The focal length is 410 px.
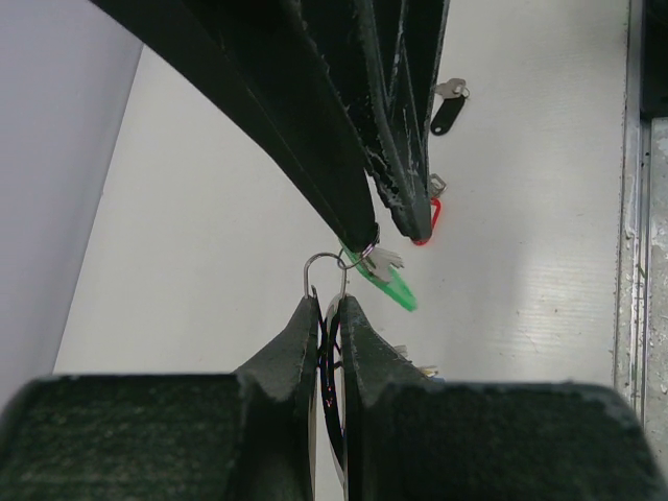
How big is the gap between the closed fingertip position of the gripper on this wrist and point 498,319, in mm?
246

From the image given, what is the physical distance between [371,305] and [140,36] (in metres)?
0.343

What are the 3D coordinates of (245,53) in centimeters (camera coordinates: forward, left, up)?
(8.3, 1.8, 4.1)

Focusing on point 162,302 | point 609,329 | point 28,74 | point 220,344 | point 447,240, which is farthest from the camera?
point 28,74

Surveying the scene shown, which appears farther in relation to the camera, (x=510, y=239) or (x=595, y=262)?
(x=510, y=239)

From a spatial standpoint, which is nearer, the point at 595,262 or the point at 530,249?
the point at 595,262

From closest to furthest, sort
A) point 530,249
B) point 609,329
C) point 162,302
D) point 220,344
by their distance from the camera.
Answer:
point 609,329 < point 530,249 < point 220,344 < point 162,302

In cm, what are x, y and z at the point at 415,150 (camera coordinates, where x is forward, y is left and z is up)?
(10.9, -2.2, 2.8)

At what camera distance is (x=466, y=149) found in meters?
0.397

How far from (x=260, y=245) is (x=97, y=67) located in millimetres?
470

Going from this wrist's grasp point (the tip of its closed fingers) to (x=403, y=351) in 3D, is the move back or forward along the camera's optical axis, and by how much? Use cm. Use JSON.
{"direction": "forward", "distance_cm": 22.8}

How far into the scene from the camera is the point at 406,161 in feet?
0.337

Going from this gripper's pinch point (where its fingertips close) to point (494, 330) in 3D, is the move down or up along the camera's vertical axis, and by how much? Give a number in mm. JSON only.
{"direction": "down", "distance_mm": 47}

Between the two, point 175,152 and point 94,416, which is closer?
point 94,416

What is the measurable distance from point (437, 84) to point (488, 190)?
134 mm

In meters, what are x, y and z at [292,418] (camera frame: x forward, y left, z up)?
(0.045, 0.005, -0.018)

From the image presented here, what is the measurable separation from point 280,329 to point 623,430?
0.427 m

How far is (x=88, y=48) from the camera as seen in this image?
25.97 inches

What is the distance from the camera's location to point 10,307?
586 millimetres

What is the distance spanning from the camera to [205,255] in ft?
1.718

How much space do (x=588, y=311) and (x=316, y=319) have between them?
0.953 feet

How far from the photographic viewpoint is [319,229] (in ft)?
1.487

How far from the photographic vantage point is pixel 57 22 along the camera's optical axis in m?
0.620

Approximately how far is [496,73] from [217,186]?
355mm

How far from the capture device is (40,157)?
1.997 ft

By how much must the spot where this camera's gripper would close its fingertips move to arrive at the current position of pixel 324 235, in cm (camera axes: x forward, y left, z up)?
(29.9, 1.1, 3.9)

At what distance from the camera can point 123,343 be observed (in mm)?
555
